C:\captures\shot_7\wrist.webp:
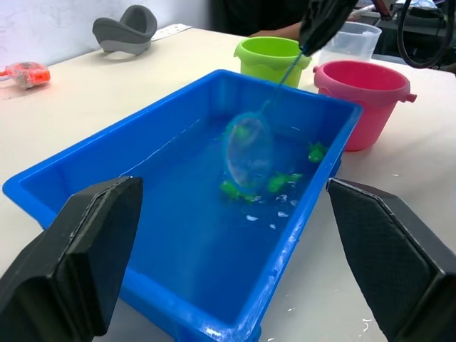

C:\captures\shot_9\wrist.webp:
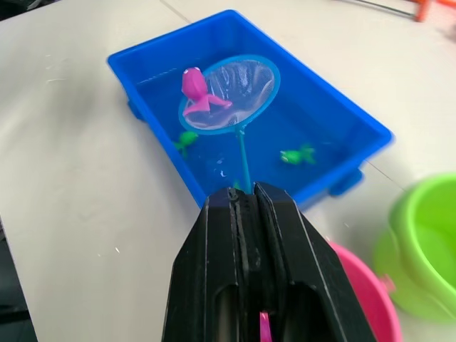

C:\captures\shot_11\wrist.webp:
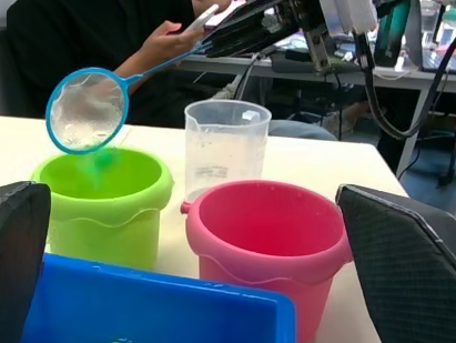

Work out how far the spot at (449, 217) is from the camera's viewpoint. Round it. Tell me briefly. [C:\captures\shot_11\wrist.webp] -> Depth: 0.08 meters.
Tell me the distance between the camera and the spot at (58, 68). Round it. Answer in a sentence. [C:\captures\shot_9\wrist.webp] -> The spot at (58, 68) sits about 0.49 meters away.
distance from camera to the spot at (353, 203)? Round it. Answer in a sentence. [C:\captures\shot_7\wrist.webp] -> The spot at (353, 203) sits about 0.08 meters away.
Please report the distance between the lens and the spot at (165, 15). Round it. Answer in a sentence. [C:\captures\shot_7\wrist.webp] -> Its depth is about 0.82 meters.
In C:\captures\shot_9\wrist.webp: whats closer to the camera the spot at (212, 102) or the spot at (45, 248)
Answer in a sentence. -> It's the spot at (212, 102).
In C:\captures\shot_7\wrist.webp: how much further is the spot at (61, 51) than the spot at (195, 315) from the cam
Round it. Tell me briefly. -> 0.49 meters behind.
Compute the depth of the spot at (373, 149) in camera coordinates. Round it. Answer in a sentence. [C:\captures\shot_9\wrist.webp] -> I'd estimate 0.26 meters.
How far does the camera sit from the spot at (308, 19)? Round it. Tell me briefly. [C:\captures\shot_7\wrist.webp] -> Maybe 0.25 meters.
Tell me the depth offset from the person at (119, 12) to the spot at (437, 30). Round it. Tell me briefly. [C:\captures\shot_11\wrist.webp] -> Roughly 0.49 meters farther from the camera.
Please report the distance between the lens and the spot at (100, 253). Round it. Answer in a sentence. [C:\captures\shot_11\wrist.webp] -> I'd say 0.32 meters.
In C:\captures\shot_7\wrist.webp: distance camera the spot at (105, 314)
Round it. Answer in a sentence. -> The camera is 0.06 meters from the spot at (105, 314).
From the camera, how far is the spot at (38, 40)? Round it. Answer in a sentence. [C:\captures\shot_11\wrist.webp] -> That's 0.87 meters.
